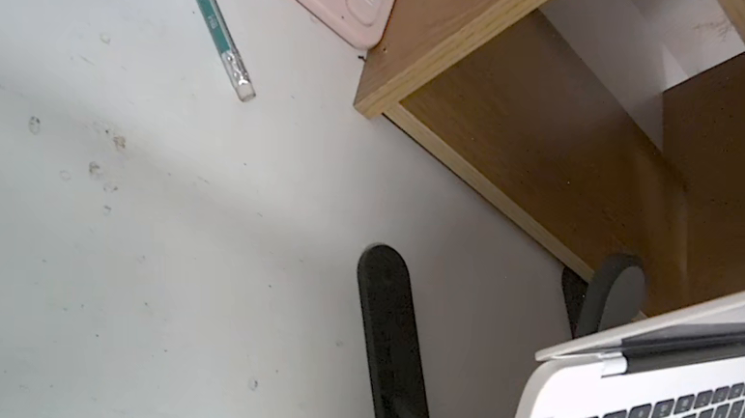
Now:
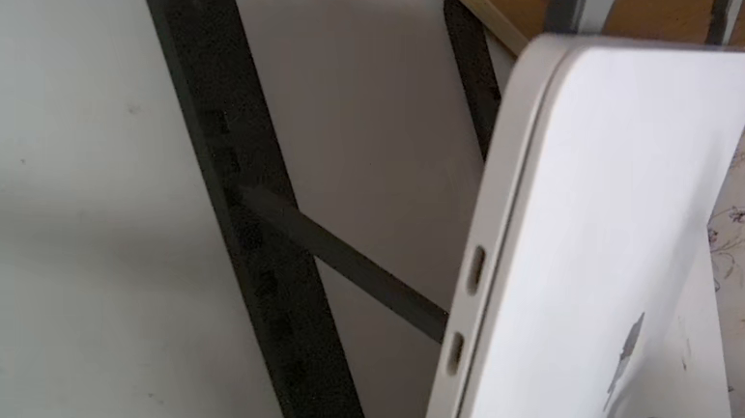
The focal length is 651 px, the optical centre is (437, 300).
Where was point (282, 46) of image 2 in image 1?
[436, 305]
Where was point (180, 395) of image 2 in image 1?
out of view
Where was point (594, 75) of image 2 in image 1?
[579, 382]
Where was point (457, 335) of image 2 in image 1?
out of view
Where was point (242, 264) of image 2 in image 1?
out of view
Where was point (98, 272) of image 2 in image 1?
out of view
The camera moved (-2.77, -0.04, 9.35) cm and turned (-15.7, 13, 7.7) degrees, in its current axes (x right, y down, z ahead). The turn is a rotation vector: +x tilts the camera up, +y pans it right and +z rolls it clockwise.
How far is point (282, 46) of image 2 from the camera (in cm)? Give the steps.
In image 1: (436, 305)
Lens distortion: small, but non-square pixels can throw off triangulation
Depth by eye ≈ 22.6 cm
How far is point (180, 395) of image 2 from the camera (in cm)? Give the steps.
In image 1: out of view, so can't triangulate
Depth by eye ≈ 17.5 cm
